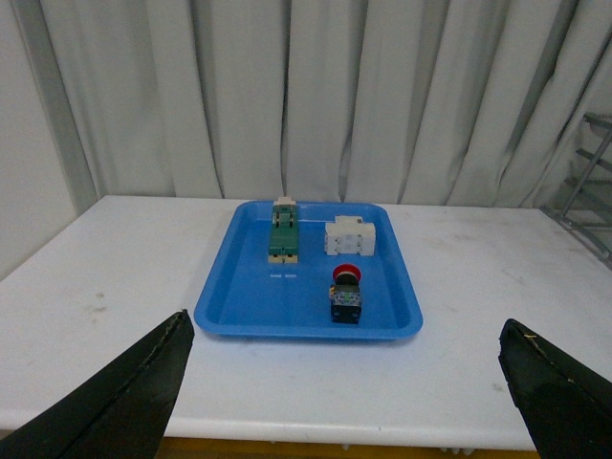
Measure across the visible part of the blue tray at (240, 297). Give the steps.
Actual size: about 26.1 cm
Edges: (212, 267), (407, 272)
Apparent size = sqrt((407 - 212)^2 + (272 - 267)^2) = 195 px
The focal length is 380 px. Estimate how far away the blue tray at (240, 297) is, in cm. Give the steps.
Depth = focal length * actual size / apparent size = 380 * 26.1 / 195 = 50.9 cm
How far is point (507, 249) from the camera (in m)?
0.622
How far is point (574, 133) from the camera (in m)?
0.645
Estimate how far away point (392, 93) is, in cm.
63.3
